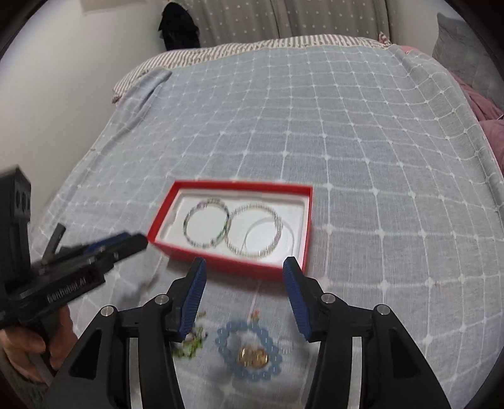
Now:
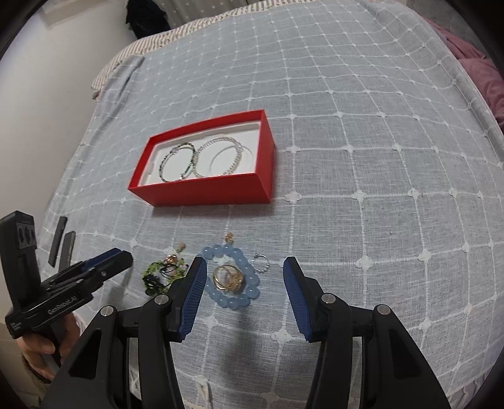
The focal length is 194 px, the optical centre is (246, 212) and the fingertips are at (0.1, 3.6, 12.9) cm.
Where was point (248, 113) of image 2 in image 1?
[294, 187]
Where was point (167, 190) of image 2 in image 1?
[194, 256]
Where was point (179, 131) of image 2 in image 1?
[211, 183]
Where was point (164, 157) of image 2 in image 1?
[189, 209]
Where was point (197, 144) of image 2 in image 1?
[231, 206]
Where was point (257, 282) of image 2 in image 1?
[280, 362]
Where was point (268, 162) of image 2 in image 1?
[307, 244]
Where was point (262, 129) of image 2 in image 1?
[309, 211]
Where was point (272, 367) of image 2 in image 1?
out of view
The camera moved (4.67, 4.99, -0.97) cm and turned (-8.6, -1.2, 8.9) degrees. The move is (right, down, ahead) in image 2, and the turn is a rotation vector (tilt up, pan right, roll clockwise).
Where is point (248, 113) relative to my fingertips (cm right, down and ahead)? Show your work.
Same point in image 1: (294, 187)
Lens distortion: small
With the camera's turn undone = (294, 187) rotated by (8.6, 1.2, -8.9) degrees = (293, 149)
Parallax in x = 293 − 248 = 45 px
Pixels from centre = 293 − 246 = 47 px
Depth = (focal length × move right − pixels from centre × move ahead) / parallax = (194 × 4.67 − 47 × (-0.97)) / 45 = (905.98 − (-45.59)) / 45 = 951.57 / 45 = 21.1 cm
Right of the camera ≈ 0.2 cm
Down from the camera ≈ -11.8 cm
Offset = (right, down, depth) − fingertips = (0.2, -11.8, 21.1) − (0.1, 3.6, 12.9) = (0.1, -15.4, 8.2) cm
Between the fingers? no
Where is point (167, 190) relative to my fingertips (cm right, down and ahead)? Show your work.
Same point in image 1: (194, 256)
Lens distortion: too large to triangulate
Depth ≈ 21.2 cm
Right of the camera ≈ -9.2 cm
Down from the camera ≈ -2.5 cm
Offset = (right, down, depth) − fingertips = (-9.2, -2.5, 21.2) − (0.1, 3.6, 12.9) = (-9.3, -6.1, 8.3) cm
Between the fingers? no
